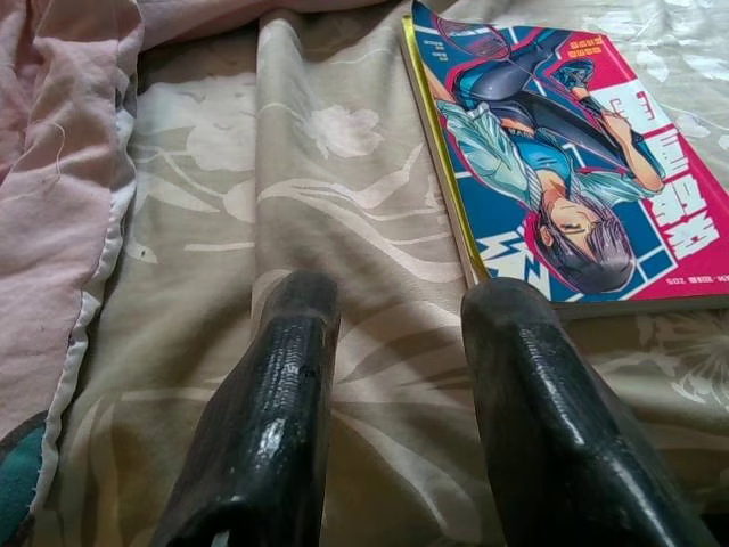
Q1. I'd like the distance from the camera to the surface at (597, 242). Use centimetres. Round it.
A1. 21

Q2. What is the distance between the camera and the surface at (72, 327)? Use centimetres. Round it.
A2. 16

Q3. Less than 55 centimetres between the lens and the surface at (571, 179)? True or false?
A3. true

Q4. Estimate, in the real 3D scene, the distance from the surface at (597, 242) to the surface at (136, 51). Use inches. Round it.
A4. 9

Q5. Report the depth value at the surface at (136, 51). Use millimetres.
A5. 218

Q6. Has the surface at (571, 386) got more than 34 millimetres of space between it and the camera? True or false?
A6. true

